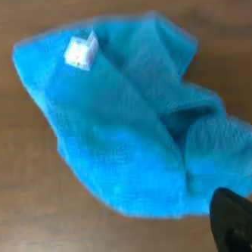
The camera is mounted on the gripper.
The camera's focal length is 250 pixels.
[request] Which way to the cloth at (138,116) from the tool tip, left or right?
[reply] right
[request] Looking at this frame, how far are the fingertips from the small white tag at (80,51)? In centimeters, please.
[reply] Close to 13.7cm.
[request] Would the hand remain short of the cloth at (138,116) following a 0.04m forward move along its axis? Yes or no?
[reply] Yes
